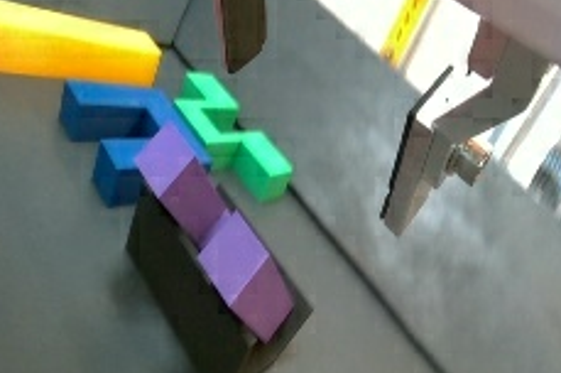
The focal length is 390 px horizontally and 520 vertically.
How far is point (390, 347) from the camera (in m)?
0.386
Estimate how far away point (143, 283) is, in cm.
28.0
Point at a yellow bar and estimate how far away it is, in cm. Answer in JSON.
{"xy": [15, 38], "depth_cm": 34.4}
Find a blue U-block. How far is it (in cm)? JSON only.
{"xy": [123, 119], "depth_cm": 36.5}
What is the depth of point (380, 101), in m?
0.513
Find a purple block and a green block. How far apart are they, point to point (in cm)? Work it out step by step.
Purple block: at (233, 258), depth ≈ 21.2 cm
Green block: at (258, 163), depth ≈ 43.1 cm
Gap in the image plane ≈ 5.5 cm
Depth gap = 43.1 − 21.2 = 21.9 cm
Distance = √(gap in the image plane² + depth gap²) = √(5.5² + 21.9²) = 22.6 cm
